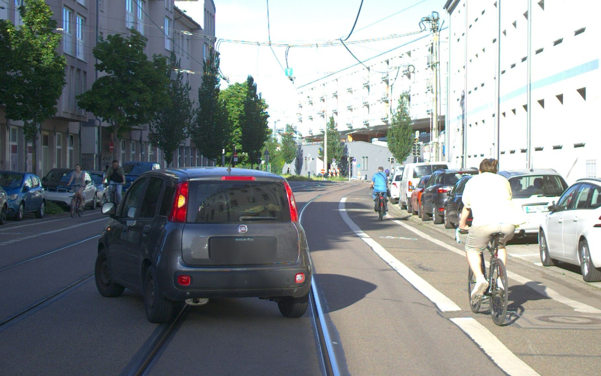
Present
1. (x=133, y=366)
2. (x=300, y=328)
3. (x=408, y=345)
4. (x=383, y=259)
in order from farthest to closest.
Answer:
(x=383, y=259) > (x=300, y=328) > (x=408, y=345) > (x=133, y=366)

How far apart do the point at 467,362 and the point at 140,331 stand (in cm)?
316

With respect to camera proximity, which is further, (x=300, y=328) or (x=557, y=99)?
(x=557, y=99)

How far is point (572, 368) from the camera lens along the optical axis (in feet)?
30.4

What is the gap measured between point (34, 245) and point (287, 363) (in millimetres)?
13986

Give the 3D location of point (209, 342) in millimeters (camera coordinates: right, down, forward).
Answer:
(-812, 1367, 10144)

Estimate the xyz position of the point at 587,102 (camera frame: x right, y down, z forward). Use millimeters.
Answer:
(7835, -2323, 31108)

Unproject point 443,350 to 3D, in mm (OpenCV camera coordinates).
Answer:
(1226, 1385, 9786)

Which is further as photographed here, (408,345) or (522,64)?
(522,64)

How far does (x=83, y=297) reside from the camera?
1334 centimetres

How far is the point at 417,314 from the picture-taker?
12.3 meters

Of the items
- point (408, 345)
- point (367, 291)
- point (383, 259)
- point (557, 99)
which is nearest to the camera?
point (408, 345)

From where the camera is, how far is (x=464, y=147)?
62.2 meters

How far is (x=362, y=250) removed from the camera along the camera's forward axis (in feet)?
71.1

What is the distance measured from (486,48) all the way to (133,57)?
16.7 m

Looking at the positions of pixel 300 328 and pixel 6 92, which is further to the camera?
pixel 6 92

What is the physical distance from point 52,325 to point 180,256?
148 centimetres

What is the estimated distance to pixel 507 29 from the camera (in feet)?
154

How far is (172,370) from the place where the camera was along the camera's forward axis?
860 centimetres

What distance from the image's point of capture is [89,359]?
9128 millimetres

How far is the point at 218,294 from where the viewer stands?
10.6m

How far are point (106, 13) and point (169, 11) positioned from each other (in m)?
14.0

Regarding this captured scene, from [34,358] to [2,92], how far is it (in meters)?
32.9
